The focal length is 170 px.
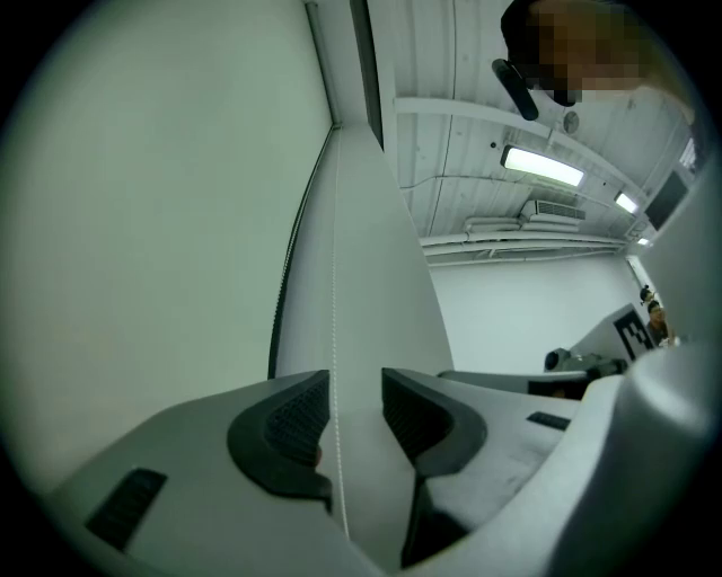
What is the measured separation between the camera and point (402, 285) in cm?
25.1

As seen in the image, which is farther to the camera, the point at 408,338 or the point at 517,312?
the point at 517,312

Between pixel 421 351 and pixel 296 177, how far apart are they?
0.411m

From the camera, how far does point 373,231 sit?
1.028 feet

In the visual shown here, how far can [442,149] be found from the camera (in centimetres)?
118.2

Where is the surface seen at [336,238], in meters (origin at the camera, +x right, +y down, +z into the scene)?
(-0.047, -0.096, 0.320)

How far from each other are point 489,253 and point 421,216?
1.060 m

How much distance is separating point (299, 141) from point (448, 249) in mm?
1862

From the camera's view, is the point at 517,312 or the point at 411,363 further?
the point at 517,312

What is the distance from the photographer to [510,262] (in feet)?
6.419

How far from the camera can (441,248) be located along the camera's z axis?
1802 millimetres

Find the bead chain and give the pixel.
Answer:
(334, 282)

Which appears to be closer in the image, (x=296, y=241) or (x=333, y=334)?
(x=333, y=334)

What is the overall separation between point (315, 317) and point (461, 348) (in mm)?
2137

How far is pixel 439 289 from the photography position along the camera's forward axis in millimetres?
2069

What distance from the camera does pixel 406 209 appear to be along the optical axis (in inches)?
13.07

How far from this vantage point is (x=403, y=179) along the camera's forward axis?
1473 millimetres

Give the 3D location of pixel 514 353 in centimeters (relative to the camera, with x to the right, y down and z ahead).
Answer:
(194.9, 83.2, 164.1)
